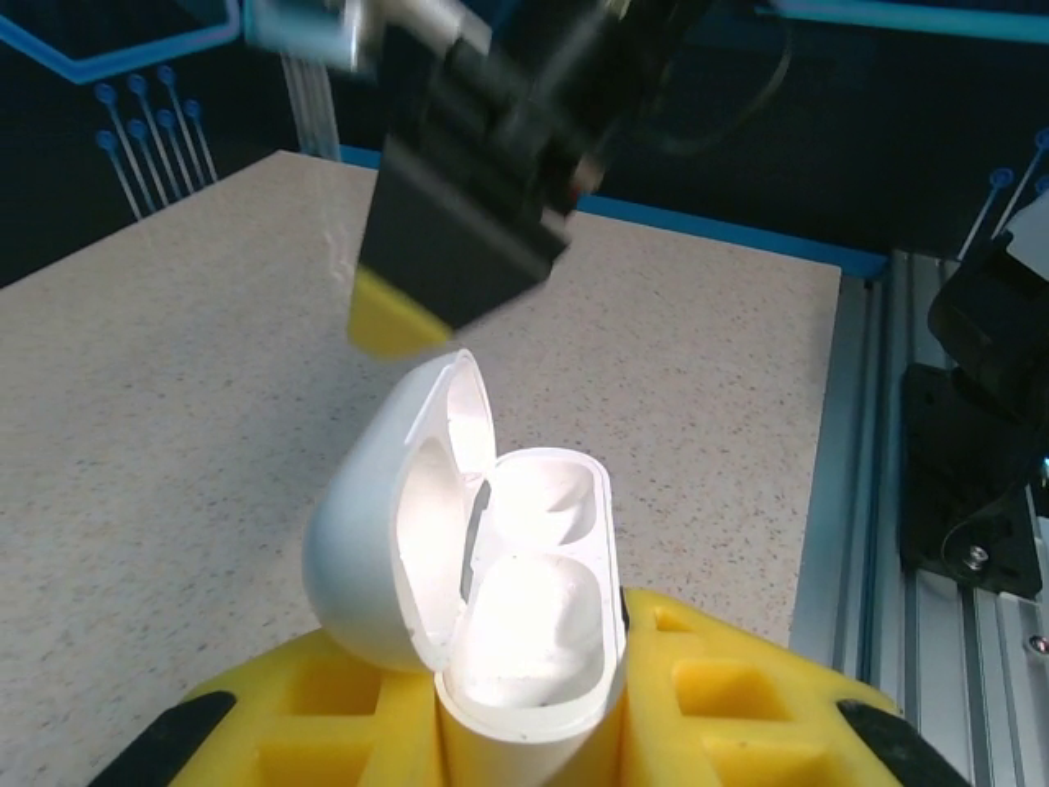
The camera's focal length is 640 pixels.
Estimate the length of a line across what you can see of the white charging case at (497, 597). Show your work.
True size ≈ 3.7 cm
Opposite edges: (342, 466), (617, 699)
Size in pixels = sqrt((617 - 342)^2 + (699 - 466)^2) = 360 px
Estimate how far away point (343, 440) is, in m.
0.440
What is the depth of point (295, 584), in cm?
35.5
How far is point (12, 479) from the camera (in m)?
0.409
